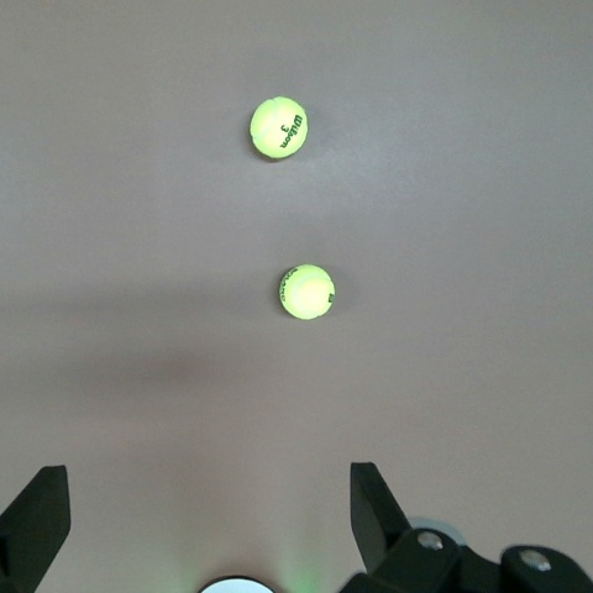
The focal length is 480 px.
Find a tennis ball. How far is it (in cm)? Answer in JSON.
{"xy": [278, 126], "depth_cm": 54.2}
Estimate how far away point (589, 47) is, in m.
0.58
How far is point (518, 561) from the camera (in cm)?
9.6
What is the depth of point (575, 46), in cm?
57.8
